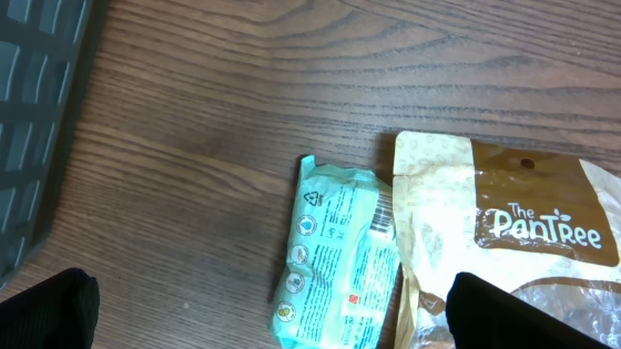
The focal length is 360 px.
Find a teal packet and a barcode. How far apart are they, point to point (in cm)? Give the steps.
Teal packet: pixel (336, 285), depth ≈ 22.6 cm
Barcode: pixel (380, 226), depth ≈ 22.7 cm
Offset in the image plane ≈ 4.6 cm
Depth offset = 22.7 − 22.6 = 0.1 cm
Straight-line distance = √(offset in the image plane² + depth offset²) = √(4.6² + 0.1²) = 4.6 cm
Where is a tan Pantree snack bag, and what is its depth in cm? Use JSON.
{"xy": [508, 212], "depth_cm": 19.3}
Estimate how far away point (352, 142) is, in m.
0.24
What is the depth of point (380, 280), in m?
0.23
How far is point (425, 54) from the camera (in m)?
0.24
